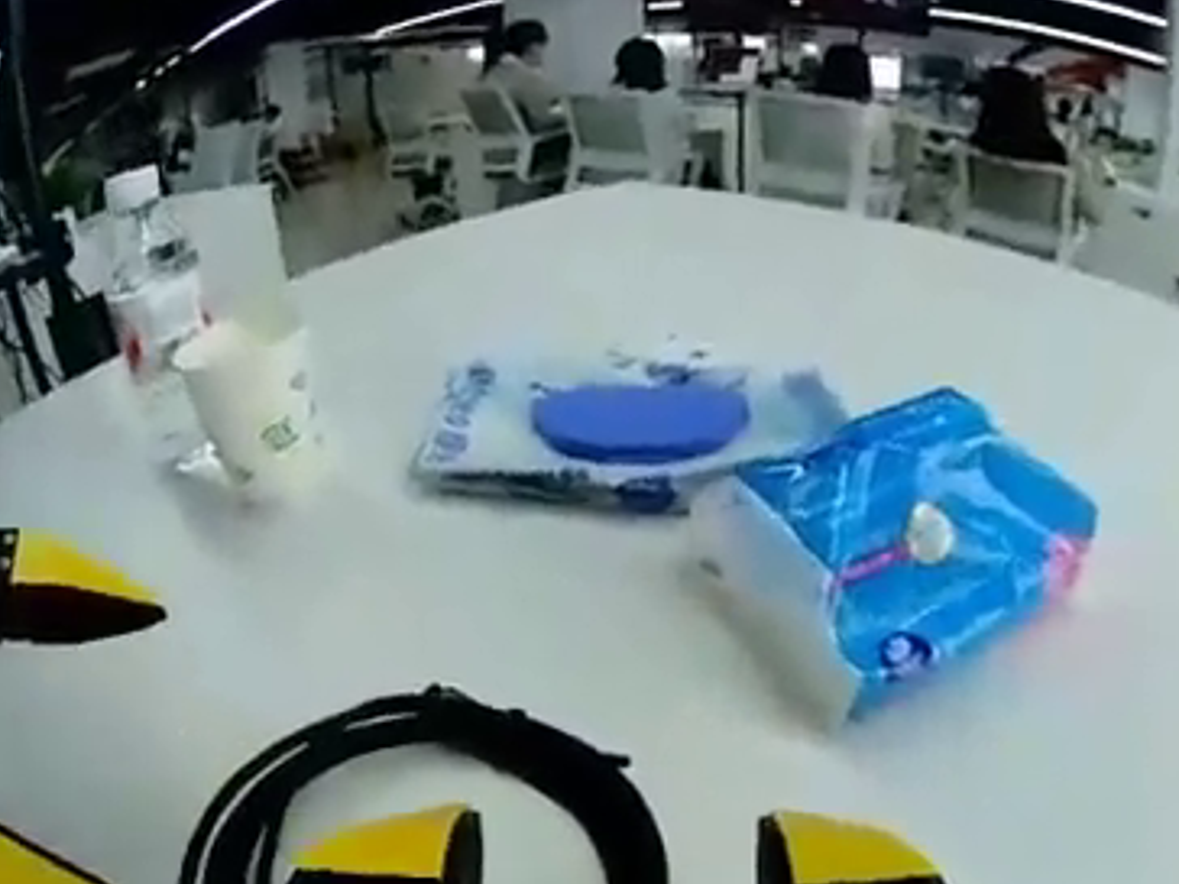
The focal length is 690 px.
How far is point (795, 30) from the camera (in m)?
2.729
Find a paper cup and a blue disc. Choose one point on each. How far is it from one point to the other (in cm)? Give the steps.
Paper cup: at (244, 374), depth ~ 28.3 cm
Blue disc: at (604, 422), depth ~ 34.5 cm
Difference across the image ~ 16.8 cm
Depth difference = 34.5 - 28.3 = 6.2 cm
Straight-line distance = sqrt(difference across the image**2 + depth difference**2) = sqrt(16.8**2 + 6.2**2) = 17.9 cm
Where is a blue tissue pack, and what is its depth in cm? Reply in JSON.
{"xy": [872, 552], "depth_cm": 20.3}
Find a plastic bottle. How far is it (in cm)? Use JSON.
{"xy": [160, 309], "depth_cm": 29.9}
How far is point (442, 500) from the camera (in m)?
0.324
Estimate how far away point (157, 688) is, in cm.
22.7
